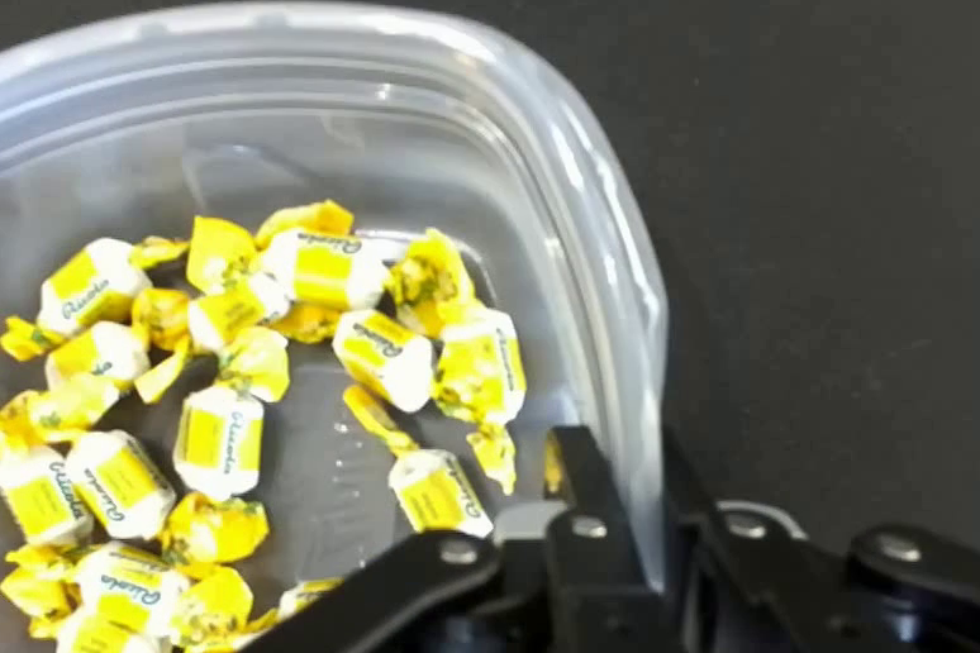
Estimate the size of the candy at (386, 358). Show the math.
True size ≈ 2.4 cm
Edges: (336, 330), (432, 384)
Apparent size = √((432 - 336)² + (384 - 330)²) = 110 px
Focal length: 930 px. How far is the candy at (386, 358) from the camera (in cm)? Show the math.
Distance = focal length · true size / apparent size = 930 · 2.4 / 110 = 20.3 cm
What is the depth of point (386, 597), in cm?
11.1
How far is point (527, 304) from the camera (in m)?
0.202
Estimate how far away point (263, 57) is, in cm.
19.6
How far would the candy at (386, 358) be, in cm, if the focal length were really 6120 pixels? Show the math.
Distance = focal length · true size / apparent size = 6120 · 2.4 / 110 = 133.5 cm
